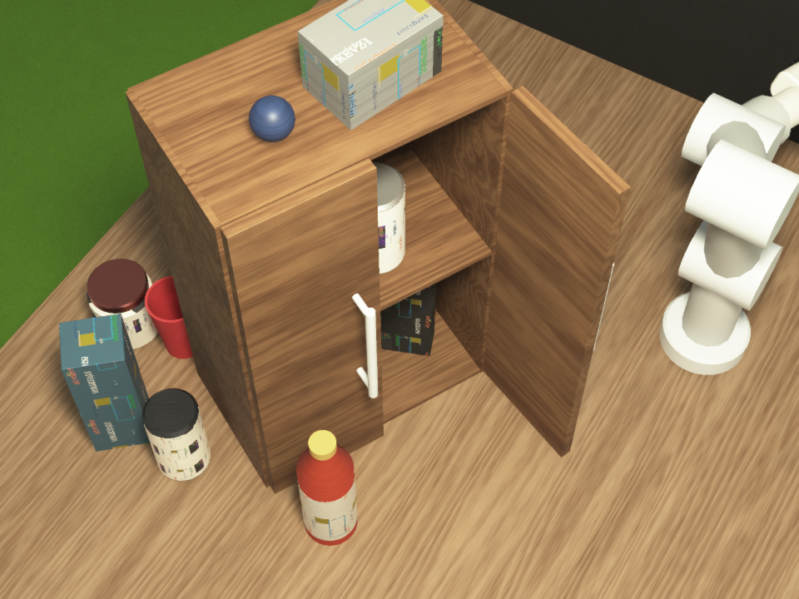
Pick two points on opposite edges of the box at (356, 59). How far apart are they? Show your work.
Actual span ≈ 14.2 cm
Edge pixels: (308, 91), (435, 8)
Span in the image = √((435 − 308)² + (91 − 8)²) = 152 px
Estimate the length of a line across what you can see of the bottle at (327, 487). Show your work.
Actual span ≈ 6.3 cm
Edge pixels: (298, 491), (355, 484)
Span in the image = √((355 − 298)² + (491 − 484)²) = 57 px
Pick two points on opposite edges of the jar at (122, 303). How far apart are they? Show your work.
Actual span ≈ 6.7 cm
Edge pixels: (91, 307), (144, 301)
Span in the image = √((144 − 91)² + (307 − 301)²) = 53 px
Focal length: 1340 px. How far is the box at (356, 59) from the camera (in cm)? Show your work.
Depth = focal length × actual span / span in the image = 1340 × 14.2 / 152 = 125.2 cm
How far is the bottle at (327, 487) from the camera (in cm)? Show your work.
Depth = focal length × actual span / span in the image = 1340 × 6.3 / 57 = 148.1 cm
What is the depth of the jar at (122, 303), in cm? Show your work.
Depth = focal length × actual span / span in the image = 1340 × 6.7 / 53 = 169.4 cm
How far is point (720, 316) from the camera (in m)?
1.645
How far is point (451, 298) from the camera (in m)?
1.693
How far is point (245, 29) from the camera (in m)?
2.951
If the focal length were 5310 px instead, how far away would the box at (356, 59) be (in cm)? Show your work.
Depth = focal length × actual span / span in the image = 5310 × 14.2 / 152 = 496.1 cm
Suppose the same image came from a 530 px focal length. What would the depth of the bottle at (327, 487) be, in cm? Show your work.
Depth = focal length × actual span / span in the image = 530 × 6.3 / 57 = 58.6 cm
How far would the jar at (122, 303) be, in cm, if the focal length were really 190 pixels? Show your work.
Depth = focal length × actual span / span in the image = 190 × 6.7 / 53 = 24.0 cm
